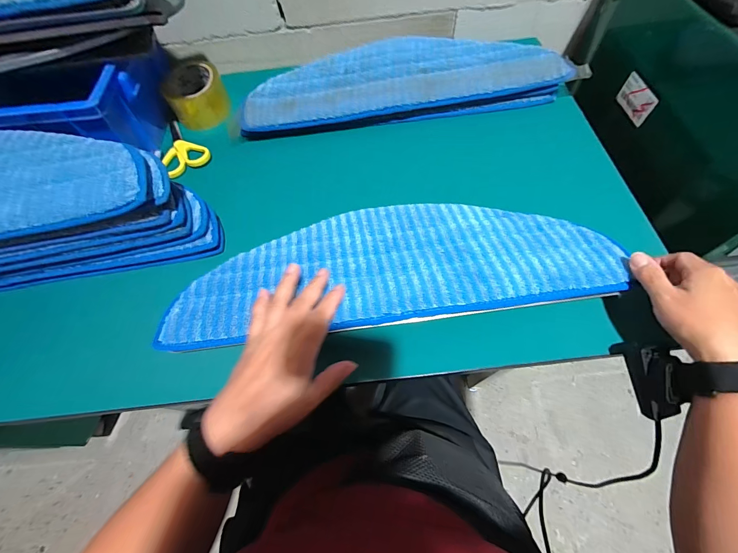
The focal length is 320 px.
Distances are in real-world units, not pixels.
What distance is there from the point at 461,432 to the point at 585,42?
0.76 m

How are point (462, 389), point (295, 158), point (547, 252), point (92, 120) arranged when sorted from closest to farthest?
point (547, 252) → point (92, 120) → point (295, 158) → point (462, 389)

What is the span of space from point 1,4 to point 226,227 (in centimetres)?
33.7

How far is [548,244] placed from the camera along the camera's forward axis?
14.42 inches

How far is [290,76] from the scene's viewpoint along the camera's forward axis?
1.743 feet

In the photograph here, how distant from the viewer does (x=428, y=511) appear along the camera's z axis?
0.28 m

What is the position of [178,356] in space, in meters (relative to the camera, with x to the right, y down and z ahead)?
(-0.532, 0.224, 0.904)

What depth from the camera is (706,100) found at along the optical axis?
19.13 inches

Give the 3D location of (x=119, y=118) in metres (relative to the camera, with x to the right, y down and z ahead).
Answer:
(-0.340, -0.216, 0.440)

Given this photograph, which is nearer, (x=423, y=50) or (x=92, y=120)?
(x=92, y=120)

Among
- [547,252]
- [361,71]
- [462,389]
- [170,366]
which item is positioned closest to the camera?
[547,252]

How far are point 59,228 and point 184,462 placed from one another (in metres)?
0.28

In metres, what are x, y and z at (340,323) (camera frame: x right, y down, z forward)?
(-0.030, 0.049, 0.338)

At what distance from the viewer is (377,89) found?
50.0 cm

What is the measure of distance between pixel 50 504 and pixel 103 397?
483 mm

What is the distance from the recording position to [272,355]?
26.7 cm

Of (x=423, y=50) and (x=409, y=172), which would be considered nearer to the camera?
(x=423, y=50)

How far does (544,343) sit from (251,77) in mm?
663

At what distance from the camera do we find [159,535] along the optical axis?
245mm

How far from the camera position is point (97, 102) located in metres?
0.40

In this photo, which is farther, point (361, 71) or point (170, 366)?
point (170, 366)

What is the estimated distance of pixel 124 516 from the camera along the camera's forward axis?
0.26 metres

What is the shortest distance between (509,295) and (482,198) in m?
0.43
